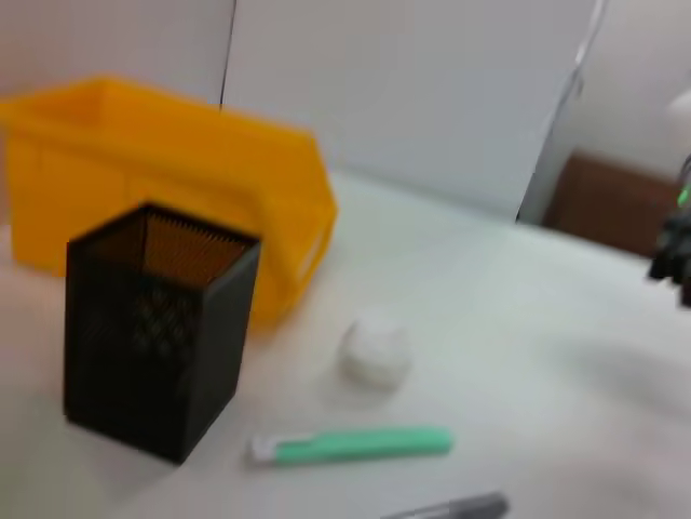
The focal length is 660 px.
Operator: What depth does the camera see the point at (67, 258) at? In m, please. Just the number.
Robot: 0.311
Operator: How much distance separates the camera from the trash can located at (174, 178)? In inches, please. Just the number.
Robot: 16.4
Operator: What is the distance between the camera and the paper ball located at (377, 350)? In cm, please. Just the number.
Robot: 43.8
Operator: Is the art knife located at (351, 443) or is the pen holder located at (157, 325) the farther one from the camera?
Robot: art knife
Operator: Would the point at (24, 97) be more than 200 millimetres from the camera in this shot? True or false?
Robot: true
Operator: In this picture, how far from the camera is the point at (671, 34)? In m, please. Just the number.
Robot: 2.532
